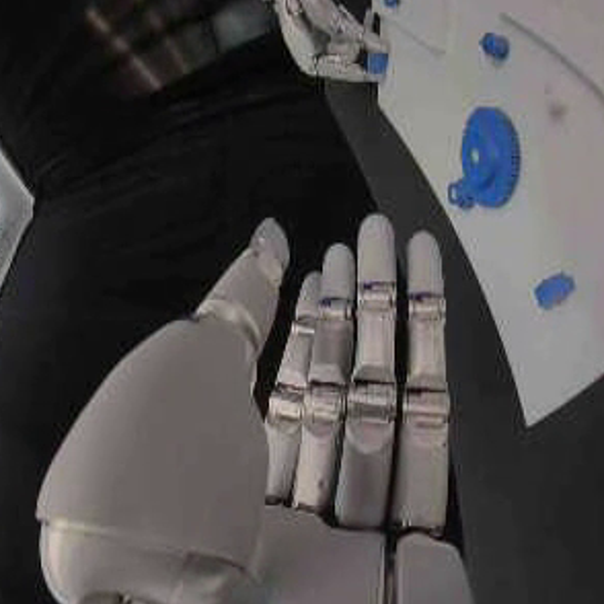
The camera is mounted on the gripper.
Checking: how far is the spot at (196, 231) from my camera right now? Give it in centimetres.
92.5 centimetres
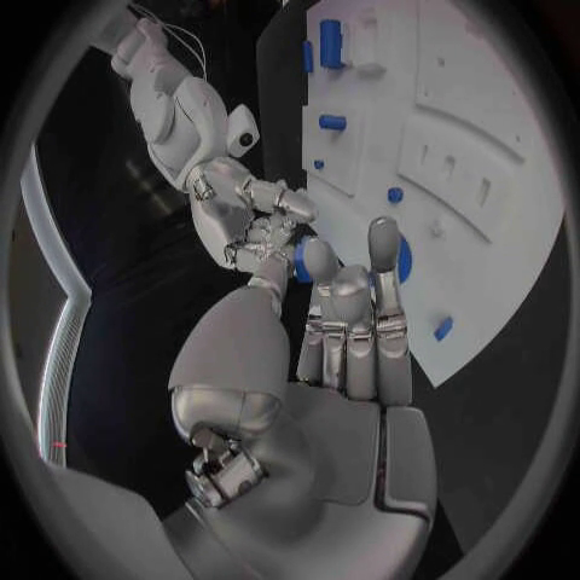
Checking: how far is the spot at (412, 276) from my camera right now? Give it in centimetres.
17.7 centimetres
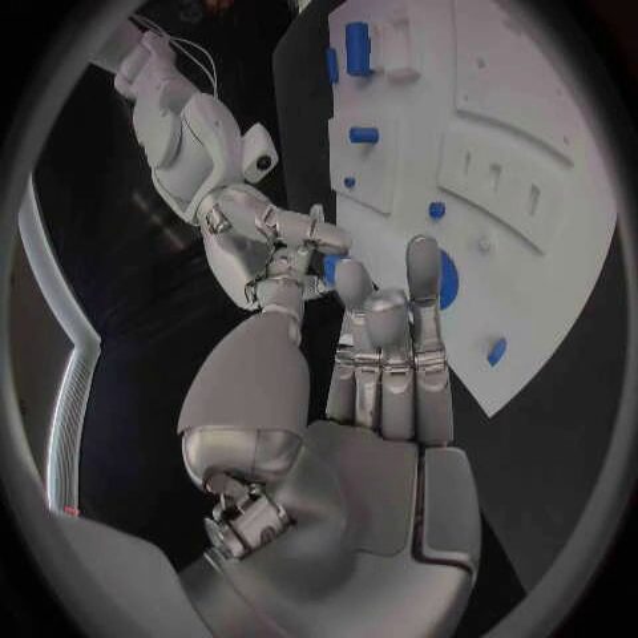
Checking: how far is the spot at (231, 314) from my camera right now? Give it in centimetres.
93.5 centimetres
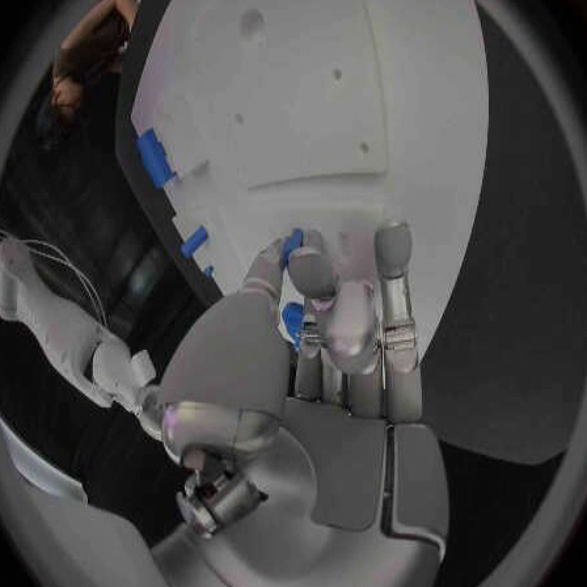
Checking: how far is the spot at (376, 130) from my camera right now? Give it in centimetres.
6.8 centimetres
